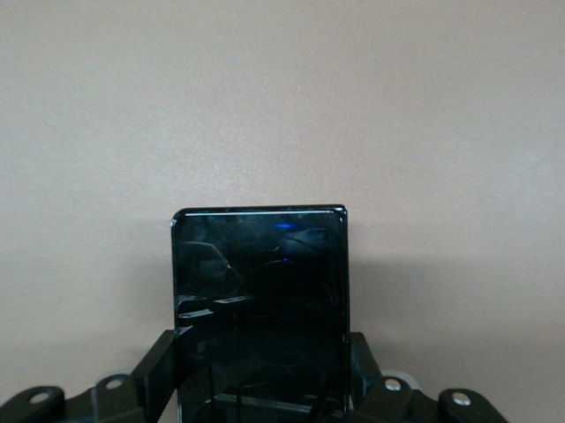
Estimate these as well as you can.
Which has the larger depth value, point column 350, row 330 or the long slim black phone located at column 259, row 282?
point column 350, row 330
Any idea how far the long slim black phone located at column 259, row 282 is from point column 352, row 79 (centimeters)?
12.0 centimeters
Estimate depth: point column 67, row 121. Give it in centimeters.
17.2 centimeters
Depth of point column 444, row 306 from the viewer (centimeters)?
18.3 centimeters
